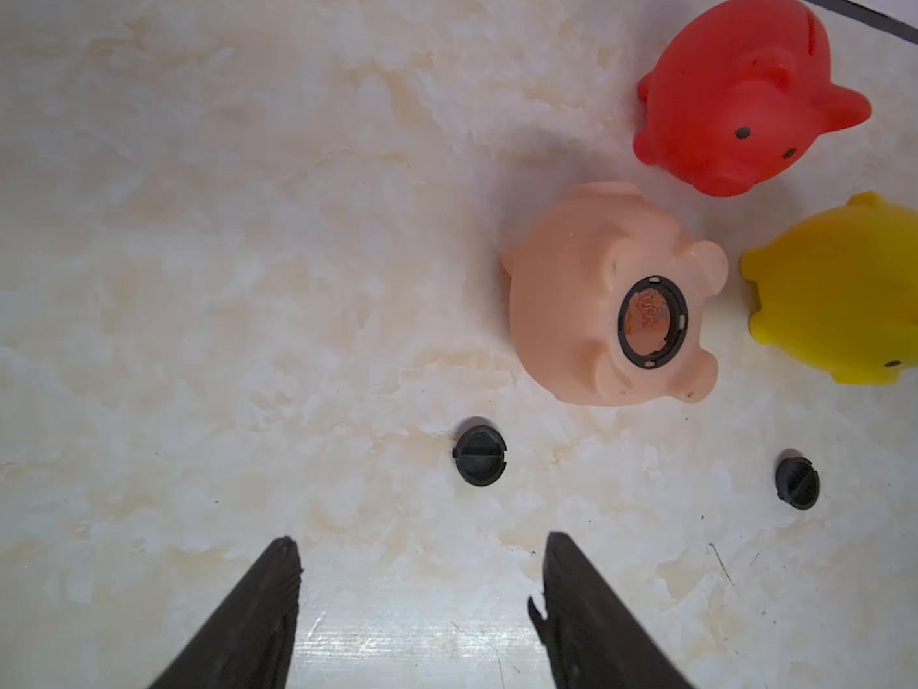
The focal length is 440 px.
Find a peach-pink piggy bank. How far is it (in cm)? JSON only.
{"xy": [616, 278], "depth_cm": 20.7}
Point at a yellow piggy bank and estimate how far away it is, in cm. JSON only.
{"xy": [867, 300], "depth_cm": 27.7}
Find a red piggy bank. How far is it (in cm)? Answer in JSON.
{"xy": [742, 97], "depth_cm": 26.3}
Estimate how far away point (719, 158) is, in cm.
28.5
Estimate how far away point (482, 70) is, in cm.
32.1
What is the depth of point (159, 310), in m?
0.251
